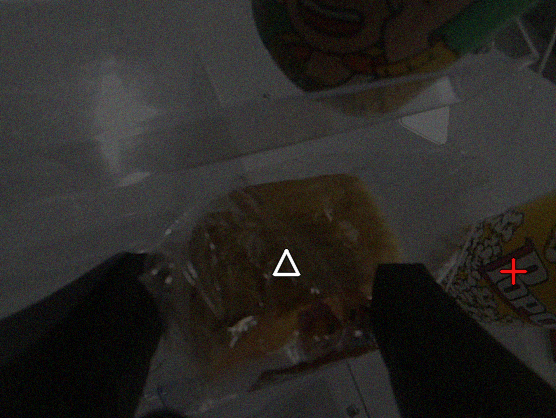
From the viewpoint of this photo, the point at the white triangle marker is 11.4 cm away.
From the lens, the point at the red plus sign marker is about 32.0 cm away.
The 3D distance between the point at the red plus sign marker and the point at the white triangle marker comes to 27.1 cm.
